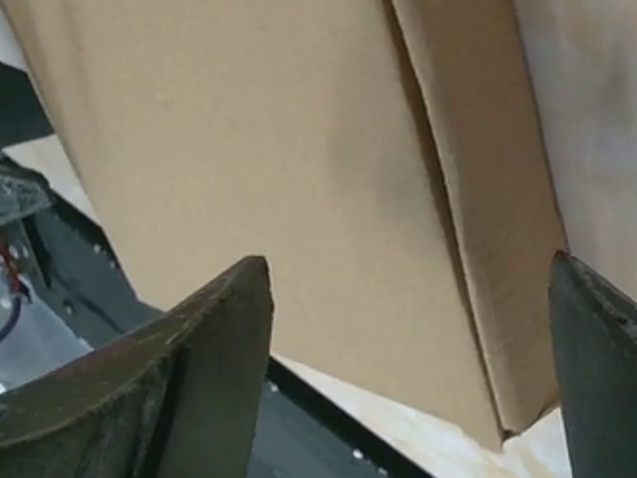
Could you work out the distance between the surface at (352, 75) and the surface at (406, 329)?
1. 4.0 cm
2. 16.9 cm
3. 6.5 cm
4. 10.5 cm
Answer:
3. 6.5 cm
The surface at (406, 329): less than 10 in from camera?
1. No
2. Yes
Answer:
2. Yes
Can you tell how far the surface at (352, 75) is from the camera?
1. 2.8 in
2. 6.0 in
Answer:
2. 6.0 in
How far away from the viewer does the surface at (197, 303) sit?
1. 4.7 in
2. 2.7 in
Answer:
1. 4.7 in
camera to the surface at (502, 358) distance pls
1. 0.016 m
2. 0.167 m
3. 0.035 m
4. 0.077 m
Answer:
2. 0.167 m
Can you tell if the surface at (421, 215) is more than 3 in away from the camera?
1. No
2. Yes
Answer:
2. Yes
